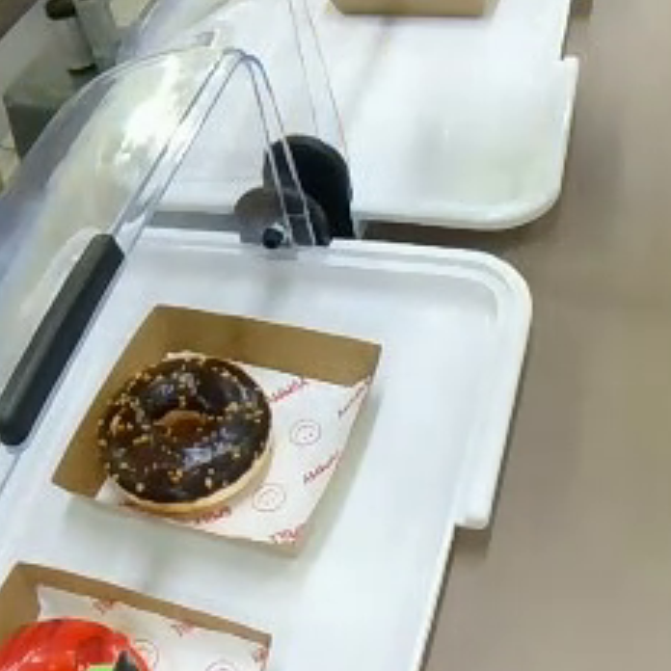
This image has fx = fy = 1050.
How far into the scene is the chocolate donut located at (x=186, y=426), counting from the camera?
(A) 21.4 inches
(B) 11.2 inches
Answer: (A) 21.4 inches
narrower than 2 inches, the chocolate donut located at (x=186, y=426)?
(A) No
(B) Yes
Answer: (A) No
